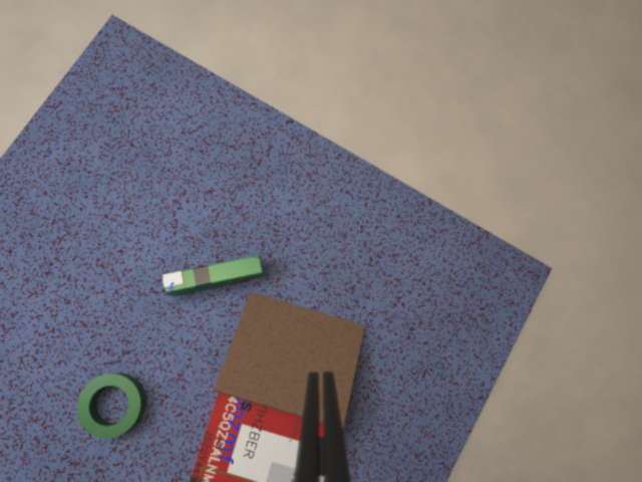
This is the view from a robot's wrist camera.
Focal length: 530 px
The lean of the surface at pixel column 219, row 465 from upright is 90 deg.
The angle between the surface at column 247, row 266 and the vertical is 90 deg.
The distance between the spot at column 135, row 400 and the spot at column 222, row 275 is 12.3 centimetres.
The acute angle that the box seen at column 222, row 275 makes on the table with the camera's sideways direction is 12 deg.
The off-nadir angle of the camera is 12 deg.
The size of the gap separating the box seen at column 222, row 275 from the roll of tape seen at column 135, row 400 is 7.5 centimetres.
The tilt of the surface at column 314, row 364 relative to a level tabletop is 24 deg.
